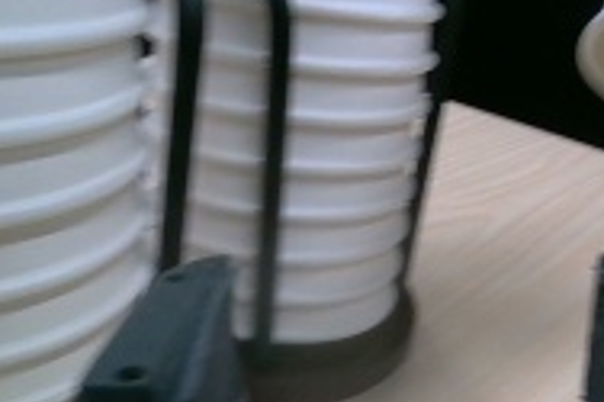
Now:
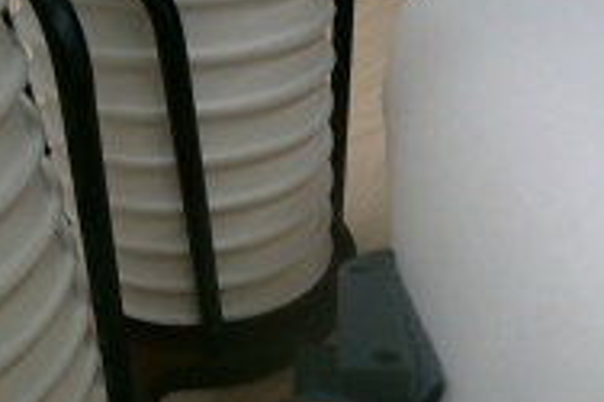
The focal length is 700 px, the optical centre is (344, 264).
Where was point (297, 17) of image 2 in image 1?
[399, 51]
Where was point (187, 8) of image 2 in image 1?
[305, 17]
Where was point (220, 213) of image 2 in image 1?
[292, 225]
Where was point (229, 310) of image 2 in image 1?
[281, 331]
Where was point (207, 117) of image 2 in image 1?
[298, 124]
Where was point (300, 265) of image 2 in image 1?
[357, 302]
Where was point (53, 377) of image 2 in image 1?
[103, 320]
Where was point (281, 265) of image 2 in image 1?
[341, 295]
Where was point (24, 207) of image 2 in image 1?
[119, 139]
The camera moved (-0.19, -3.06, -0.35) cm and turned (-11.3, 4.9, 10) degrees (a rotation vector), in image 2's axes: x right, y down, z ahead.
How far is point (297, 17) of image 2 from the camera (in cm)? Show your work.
Match in image 1: (399, 51)
Lens distortion: small
Corrected for the turn = (399, 51) rotated by (11.3, -4.9, -10) degrees = (288, -113)
Shift in y = -113 - 17 = -130 px
Pixels from centre = -113 - 264 = -377 px
Depth = (focal length * move down - pixels from centre * move ahead) / shift = (700 * (-3.06) - (-377) * (-0.35)) / (-130) = (-2142 - 131.95) / (-130) = -2273.95 / (-130) = 17.5 cm
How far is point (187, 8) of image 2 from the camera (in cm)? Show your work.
Match in image 1: (305, 17)
Lens distortion: small
Corrected for the turn = (305, 17) rotated by (11.3, -4.9, -10) degrees = (178, -138)
Shift in y = -138 - 8 = -146 px
Pixels from centre = -138 - 264 = -402 px
Depth = (focal length * move down - pixels from centre * move ahead) / shift = (700 * (-3.06) - (-402) * (-0.35)) / (-146) = (-2142 - 140.7) / (-146) = -2282.7 / (-146) = 15.6 cm
